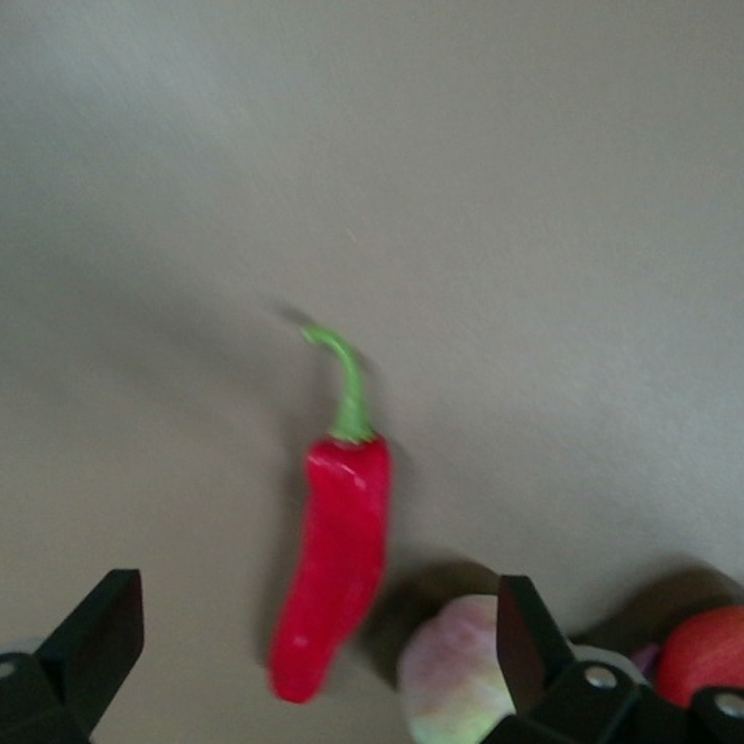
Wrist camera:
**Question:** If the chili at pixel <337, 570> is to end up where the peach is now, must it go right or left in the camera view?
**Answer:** Right.

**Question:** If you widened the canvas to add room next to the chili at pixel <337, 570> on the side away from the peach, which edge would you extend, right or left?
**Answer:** Left.

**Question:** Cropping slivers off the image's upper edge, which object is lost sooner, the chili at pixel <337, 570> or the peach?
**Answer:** The chili.

